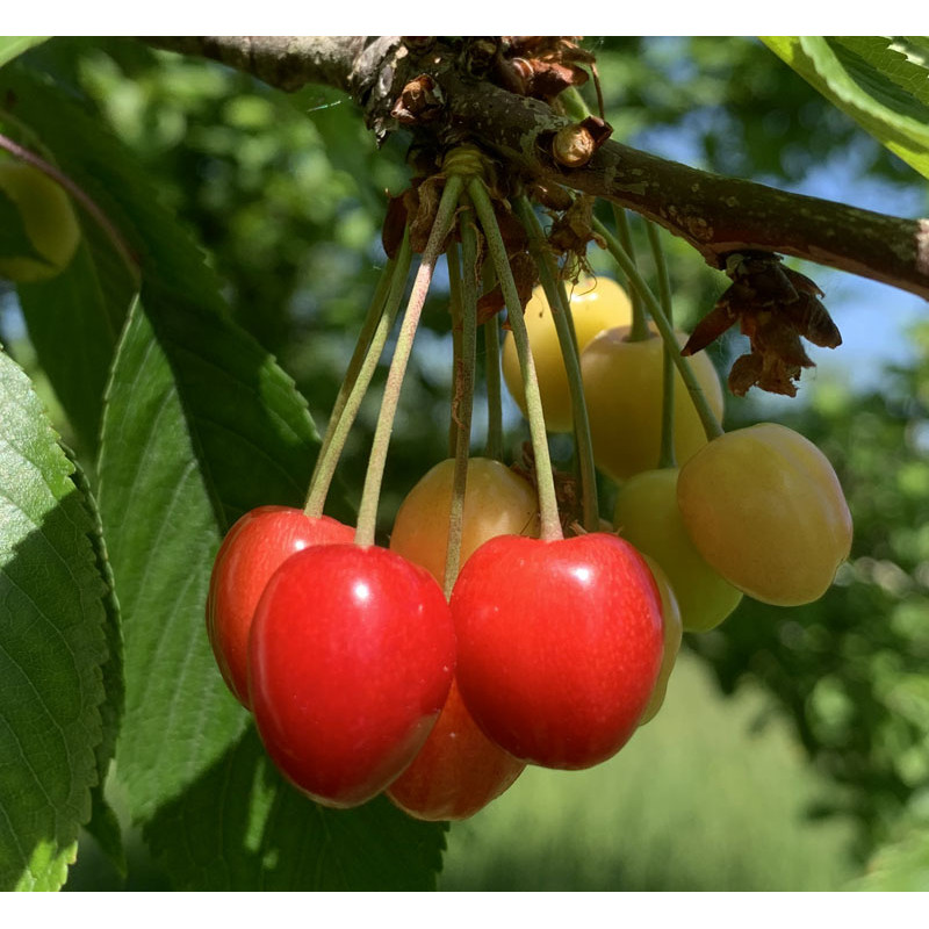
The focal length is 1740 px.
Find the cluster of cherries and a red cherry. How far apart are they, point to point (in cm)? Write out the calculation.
Cluster of cherries: at (518, 590), depth ≈ 16.6 cm
Red cherry: at (348, 668), depth ≈ 16.2 cm
Offset across the image ≈ 1.7 cm
Depth offset = 16.6 - 16.2 = 0.4 cm
Straight-line distance = √(offset across the image² + depth offset²) = √(1.7² + 0.4²) = 1.7 cm
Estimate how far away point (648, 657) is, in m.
0.170
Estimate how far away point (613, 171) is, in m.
0.179
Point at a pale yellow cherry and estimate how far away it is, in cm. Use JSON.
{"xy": [768, 513], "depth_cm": 18.6}
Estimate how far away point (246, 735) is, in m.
0.234
